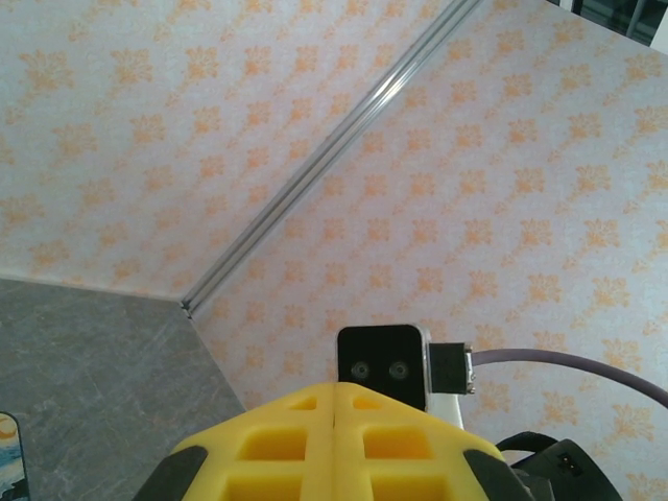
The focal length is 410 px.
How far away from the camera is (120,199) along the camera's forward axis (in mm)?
648

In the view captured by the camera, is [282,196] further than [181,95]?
Yes

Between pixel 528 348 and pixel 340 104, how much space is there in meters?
0.56

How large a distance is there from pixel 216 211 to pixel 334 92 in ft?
1.06

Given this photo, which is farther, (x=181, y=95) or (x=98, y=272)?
(x=98, y=272)

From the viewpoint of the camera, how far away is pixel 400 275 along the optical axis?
775 mm

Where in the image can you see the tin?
[8, 464]

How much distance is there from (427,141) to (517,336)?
0.40 metres

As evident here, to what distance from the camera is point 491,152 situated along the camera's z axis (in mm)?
753

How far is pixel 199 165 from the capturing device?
0.70m

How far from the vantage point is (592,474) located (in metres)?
0.20

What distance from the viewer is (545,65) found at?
74.5 cm

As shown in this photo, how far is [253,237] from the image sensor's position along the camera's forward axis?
89.8 cm

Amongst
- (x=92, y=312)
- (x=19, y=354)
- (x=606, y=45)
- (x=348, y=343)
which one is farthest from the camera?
(x=606, y=45)

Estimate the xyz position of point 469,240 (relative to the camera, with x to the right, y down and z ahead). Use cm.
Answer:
(25.2, -2.0, 73.8)

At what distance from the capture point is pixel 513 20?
2.577 feet

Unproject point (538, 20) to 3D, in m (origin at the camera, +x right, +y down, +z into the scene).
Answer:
(0.394, -0.436, 0.766)

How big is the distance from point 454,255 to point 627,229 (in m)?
0.27
